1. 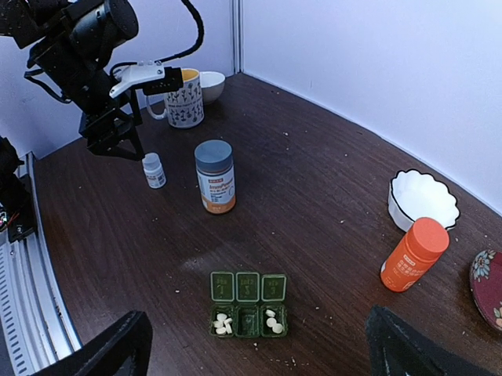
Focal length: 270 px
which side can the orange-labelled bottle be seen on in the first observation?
right
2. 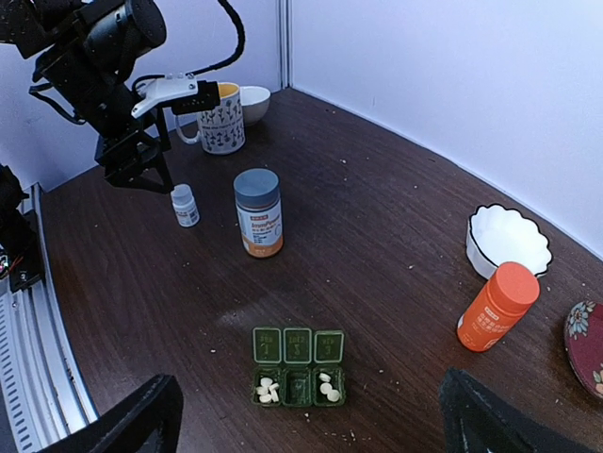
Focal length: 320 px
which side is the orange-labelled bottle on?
right
